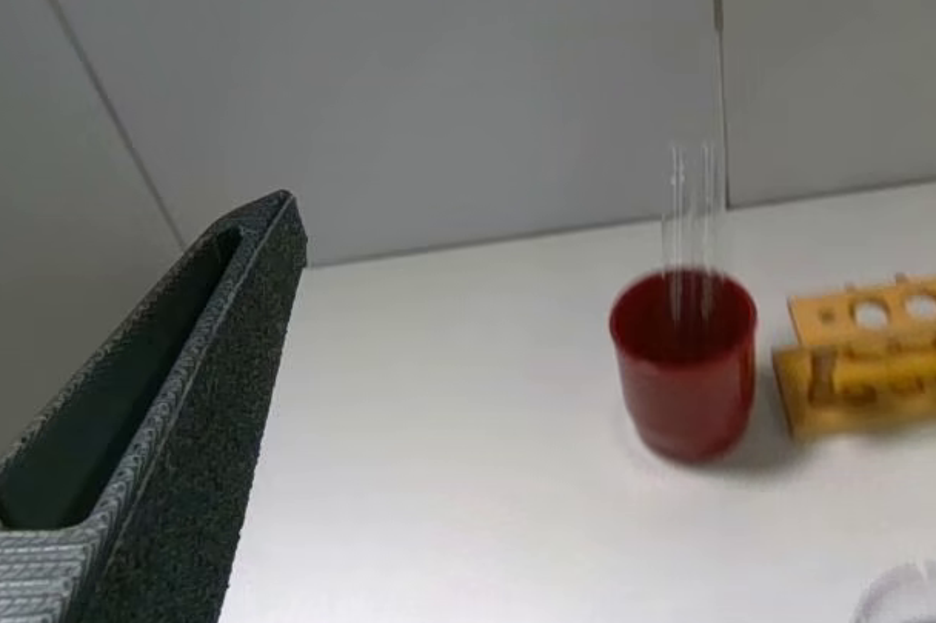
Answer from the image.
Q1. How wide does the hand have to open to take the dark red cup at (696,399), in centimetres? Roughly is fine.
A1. 7

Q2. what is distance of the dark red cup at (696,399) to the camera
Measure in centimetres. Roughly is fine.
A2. 54

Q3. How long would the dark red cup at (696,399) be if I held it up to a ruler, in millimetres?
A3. 111

